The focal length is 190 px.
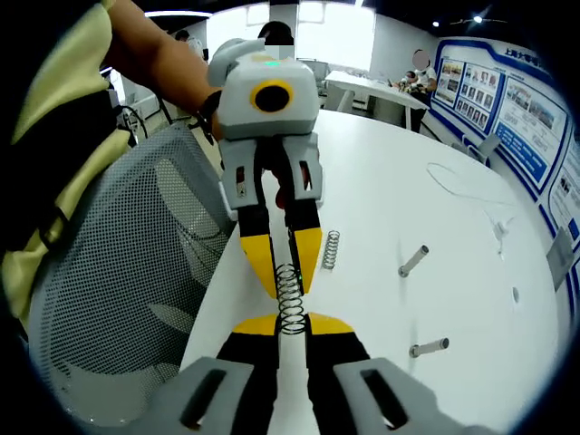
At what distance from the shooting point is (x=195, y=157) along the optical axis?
0.698ft

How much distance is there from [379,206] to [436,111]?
434.1cm

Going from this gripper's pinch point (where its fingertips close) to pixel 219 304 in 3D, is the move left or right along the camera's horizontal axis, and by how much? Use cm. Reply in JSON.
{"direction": "left", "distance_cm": 8.9}

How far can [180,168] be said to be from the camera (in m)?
0.20

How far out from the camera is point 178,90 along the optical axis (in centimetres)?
18.2

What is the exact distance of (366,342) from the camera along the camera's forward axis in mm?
170

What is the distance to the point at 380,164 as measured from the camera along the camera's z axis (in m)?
0.40

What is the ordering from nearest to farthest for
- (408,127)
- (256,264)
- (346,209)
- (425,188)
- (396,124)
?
(256,264) < (346,209) < (425,188) < (408,127) < (396,124)

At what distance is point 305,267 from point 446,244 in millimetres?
286

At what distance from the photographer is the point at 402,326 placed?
0.582 feet

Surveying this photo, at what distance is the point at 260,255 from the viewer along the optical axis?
13.4cm

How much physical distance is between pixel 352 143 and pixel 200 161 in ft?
1.27

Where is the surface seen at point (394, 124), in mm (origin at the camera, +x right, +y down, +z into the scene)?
(1500, -1477, 2261)

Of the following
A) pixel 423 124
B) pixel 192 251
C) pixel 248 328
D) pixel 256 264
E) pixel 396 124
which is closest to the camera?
pixel 248 328

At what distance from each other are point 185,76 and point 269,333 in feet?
1.00

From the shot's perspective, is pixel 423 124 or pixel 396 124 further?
pixel 423 124

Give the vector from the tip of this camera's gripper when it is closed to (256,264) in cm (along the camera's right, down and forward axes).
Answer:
(-3.0, -3.3, 0.8)

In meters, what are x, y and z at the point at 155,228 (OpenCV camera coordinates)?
(-0.166, 0.006, 0.186)

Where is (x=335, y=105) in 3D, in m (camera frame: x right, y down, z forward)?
(0.598, -1.677, 2.277)

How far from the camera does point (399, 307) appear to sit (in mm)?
194

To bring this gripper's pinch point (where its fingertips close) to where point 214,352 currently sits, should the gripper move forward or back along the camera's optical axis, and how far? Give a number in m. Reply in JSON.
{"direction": "forward", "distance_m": 0.033}

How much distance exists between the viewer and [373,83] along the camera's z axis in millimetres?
1876

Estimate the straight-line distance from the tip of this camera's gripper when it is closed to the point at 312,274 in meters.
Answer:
0.03

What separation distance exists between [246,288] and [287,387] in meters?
0.12

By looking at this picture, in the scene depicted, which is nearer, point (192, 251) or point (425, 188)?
point (192, 251)

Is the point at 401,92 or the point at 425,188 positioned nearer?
the point at 425,188

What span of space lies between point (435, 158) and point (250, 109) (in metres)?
0.63
